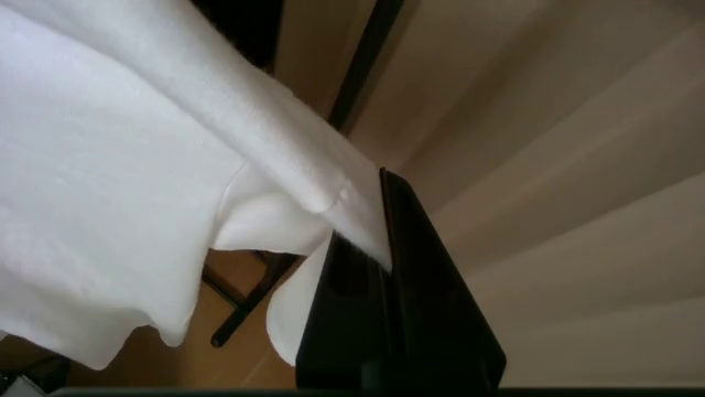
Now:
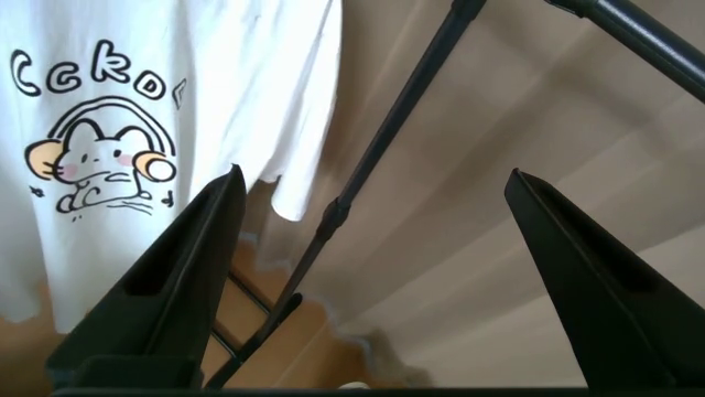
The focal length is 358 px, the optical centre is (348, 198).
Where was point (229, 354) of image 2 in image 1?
[234, 307]
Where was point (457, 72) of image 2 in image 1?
out of view
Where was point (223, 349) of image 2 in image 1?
[225, 302]
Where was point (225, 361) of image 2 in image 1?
[230, 313]
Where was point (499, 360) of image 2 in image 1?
[507, 299]
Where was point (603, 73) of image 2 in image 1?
out of view
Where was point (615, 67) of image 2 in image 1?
out of view
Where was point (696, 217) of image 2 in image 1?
out of view
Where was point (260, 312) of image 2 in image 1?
[261, 264]
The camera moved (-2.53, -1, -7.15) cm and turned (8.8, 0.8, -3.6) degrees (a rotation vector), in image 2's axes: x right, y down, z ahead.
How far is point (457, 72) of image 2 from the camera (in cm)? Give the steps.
In image 1: out of view, so can't triangulate
Depth by eye ≈ 46.5 cm
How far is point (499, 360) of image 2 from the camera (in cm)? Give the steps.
In image 1: (507, 299)
Lens distortion: small
With the camera's turn undone = (507, 299) rotated by (-8.8, -0.8, 3.6) degrees = (502, 371)
Parallax in y = 371 - 360 = 11 px
Pixels from centre = 371 - 198 = 173 px
Depth = (focal length × move down - pixels from centre × move ahead) / parallax = (358 × (-1) - 173 × (-7.15)) / 11 = (-358 - (-1236.95)) / 11 = 878.95 / 11 = 79.9 cm
